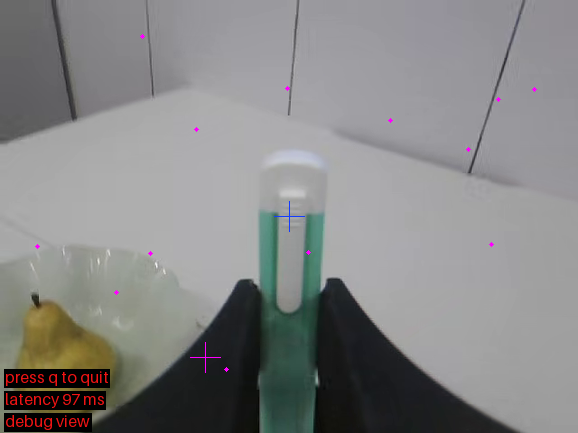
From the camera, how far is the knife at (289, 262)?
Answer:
The camera sees the knife at (289, 262) at a depth of 10.0 cm.
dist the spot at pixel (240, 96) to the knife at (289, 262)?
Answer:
From the spot at pixel (240, 96) to the knife at (289, 262) it is 100.8 cm.
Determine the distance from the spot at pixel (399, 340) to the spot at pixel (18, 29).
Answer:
distance from the spot at pixel (399, 340) to the spot at pixel (18, 29) is roughly 131.4 cm
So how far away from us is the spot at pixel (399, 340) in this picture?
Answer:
Seen from the camera, the spot at pixel (399, 340) lies at a depth of 46.7 cm.
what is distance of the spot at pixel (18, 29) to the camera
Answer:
In camera coordinates, the spot at pixel (18, 29) has a depth of 123.5 cm.
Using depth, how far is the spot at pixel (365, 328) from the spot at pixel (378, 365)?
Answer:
The distance from the spot at pixel (365, 328) to the spot at pixel (378, 365) is 1.3 cm.
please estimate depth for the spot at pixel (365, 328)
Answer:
In camera coordinates, the spot at pixel (365, 328) has a depth of 9.0 cm.
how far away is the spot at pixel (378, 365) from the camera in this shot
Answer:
The spot at pixel (378, 365) appears at a camera distance of 7.7 cm.
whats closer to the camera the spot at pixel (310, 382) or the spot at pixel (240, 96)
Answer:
Checking the spot at pixel (310, 382) against the spot at pixel (240, 96), the one with less depth is the spot at pixel (310, 382).
